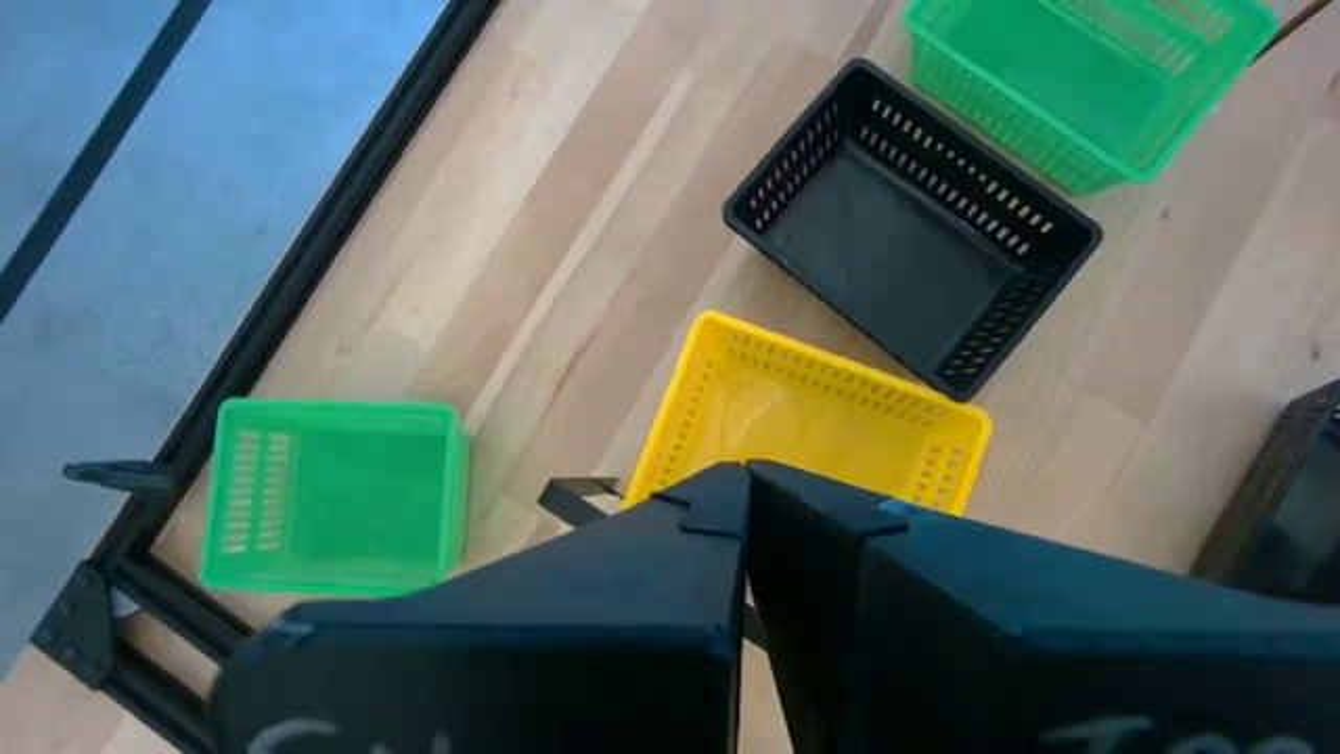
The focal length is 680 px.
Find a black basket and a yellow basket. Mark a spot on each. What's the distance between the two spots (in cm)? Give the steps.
Black basket: at (928, 239), depth ≈ 40.4 cm
Yellow basket: at (769, 398), depth ≈ 40.3 cm
Gap across the image ≈ 13.5 cm
Depth gap = 40.4 − 40.3 = 0.1 cm
Distance = √(gap across the image² + depth gap²) = √(13.5² + 0.1²) = 13.5 cm
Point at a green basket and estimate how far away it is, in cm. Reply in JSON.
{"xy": [338, 493], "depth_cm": 44.8}
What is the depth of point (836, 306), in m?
0.36
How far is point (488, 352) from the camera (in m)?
0.46
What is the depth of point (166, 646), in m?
0.44
